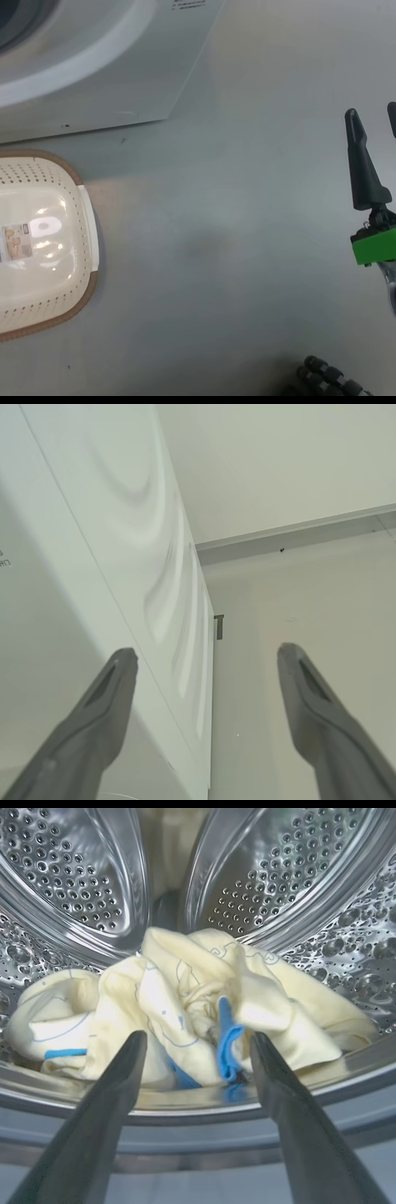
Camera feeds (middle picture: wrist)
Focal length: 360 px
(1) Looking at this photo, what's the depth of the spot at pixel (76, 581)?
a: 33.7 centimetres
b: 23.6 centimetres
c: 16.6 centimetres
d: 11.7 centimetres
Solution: b
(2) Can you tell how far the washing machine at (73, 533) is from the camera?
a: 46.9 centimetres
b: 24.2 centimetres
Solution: b
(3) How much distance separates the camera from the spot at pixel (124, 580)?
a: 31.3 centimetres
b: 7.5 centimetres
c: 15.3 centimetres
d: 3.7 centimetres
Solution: a
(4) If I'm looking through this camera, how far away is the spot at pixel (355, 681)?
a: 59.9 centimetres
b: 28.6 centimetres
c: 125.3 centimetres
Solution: a
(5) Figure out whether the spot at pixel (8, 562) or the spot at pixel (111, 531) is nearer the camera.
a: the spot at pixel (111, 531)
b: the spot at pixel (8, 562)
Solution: b
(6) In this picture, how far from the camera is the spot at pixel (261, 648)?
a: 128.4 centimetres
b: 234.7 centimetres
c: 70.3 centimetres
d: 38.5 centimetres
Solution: c
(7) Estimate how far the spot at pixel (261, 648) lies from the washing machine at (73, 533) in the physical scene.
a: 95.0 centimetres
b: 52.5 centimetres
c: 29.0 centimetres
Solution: b
